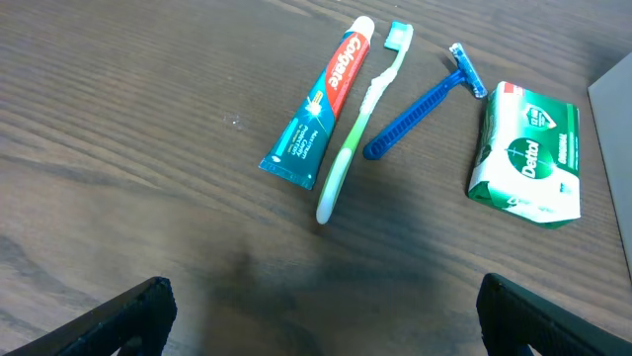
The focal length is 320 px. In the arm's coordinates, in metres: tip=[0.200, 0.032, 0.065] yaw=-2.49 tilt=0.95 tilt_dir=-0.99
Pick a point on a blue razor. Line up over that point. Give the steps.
Blue razor: at (425, 99)
Spot straight below the gripper: (299, 315)
Error right in the picture ≈ 0.084 m
Error up in the picture ≈ 0.143 m
Picture right, in the arm's axes = (cos(yaw), sin(yaw)) = (cos(-2.49), sin(-2.49)) = (-0.795, -0.606)
Picture up, in the arm's axes = (-sin(yaw), cos(yaw)) = (0.606, -0.795)
Move = error right × picture right + error up × picture up = 0.084 × (-0.795, -0.606) + 0.143 × (0.606, -0.795) = (0.020, -0.165) m
Target = tip + move = (0.200, 0.032) + (0.020, -0.165) = (0.220, -0.133) m
Distance to move = √(0.020² + (-0.165)²) = 0.166 m
Already lined up (within 0.02 m)? 0.166 ≥ 0.02, so no
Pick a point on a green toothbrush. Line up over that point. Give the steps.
Green toothbrush: at (360, 125)
Spot straight below the gripper: (299, 315)
Error right in the picture ≈ 0.038 m
Error up in the picture ≈ 0.118 m
Picture right, in the arm's axes = (cos(yaw), sin(yaw)) = (cos(-2.49), sin(-2.49)) = (-0.795, -0.606)
Picture up, in the arm's axes = (-sin(yaw), cos(yaw)) = (0.606, -0.795)
Move = error right × picture right + error up × picture up = 0.038 × (-0.795, -0.606) + 0.118 × (0.606, -0.795) = (0.041, -0.117) m
Target = tip + move = (0.200, 0.032) + (0.041, -0.117) = (0.241, -0.085) m
Distance to move = √(0.041² + (-0.117)²) = 0.124 m
Already lined up (within 0.02 m)? 0.124 ≥ 0.02, so no
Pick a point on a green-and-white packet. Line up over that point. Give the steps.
Green-and-white packet: at (529, 153)
Spot straight below the gripper: (299, 315)
Error right in the picture ≈ 0.132 m
Error up in the picture ≈ 0.087 m
Picture right, in the arm's axes = (cos(yaw), sin(yaw)) = (cos(-2.49), sin(-2.49)) = (-0.795, -0.606)
Picture up, in the arm's axes = (-sin(yaw), cos(yaw)) = (0.606, -0.795)
Move = error right × picture right + error up × picture up = 0.132 × (-0.795, -0.606) + 0.087 × (0.606, -0.795) = (-0.052, -0.149) m
Target = tip + move = (0.200, 0.032) + (-0.052, -0.149) = (0.148, -0.117) m
Distance to move = √((-0.052)² + (-0.149)²) = 0.158 m
Already lined up (within 0.02 m)? 0.158 ≥ 0.02, so no
